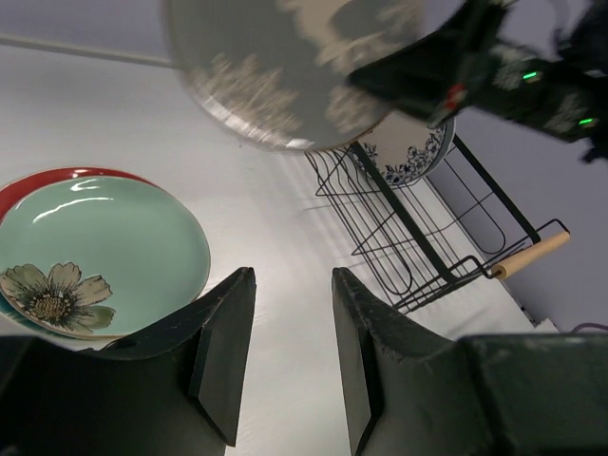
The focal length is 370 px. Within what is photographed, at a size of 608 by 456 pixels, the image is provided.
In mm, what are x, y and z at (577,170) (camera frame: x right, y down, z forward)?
(507, -118, 689)

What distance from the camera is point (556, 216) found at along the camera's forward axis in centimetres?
72.7

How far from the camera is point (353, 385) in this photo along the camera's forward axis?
0.088 m

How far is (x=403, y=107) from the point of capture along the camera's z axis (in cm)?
33.6

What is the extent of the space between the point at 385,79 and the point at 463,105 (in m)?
0.069

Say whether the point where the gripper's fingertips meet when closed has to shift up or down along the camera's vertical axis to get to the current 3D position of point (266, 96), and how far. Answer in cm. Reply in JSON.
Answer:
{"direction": "up", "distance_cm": 13.8}

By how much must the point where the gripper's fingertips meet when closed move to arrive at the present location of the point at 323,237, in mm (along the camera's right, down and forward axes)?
(32, -9, 437)

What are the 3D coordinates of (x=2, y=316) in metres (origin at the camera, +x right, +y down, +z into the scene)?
(-0.255, 0.070, 0.309)

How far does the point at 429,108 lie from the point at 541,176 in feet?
1.804

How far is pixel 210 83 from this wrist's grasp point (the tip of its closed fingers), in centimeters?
23.3

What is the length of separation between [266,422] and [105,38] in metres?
0.620

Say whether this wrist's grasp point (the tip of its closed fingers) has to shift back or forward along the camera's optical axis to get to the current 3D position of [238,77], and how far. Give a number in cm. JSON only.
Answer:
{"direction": "forward", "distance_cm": 17.2}

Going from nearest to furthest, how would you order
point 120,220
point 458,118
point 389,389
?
point 389,389, point 120,220, point 458,118

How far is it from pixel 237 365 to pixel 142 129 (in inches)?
20.20

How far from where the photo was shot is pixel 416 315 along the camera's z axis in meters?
0.584

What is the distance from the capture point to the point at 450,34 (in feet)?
1.010

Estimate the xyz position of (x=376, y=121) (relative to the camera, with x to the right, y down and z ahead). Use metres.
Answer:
(0.065, -0.104, 0.345)

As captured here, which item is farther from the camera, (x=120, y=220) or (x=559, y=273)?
(x=559, y=273)

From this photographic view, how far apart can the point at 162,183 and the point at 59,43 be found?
0.988ft

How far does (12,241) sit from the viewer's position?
33.8 cm

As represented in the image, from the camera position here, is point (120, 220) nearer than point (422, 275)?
Yes

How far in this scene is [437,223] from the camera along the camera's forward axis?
0.793m

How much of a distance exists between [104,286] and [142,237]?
0.070 m

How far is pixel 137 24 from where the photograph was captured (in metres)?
0.599

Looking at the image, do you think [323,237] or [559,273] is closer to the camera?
[323,237]

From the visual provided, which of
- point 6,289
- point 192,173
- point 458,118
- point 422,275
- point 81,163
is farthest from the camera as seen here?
point 458,118

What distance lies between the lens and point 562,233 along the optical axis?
518 millimetres
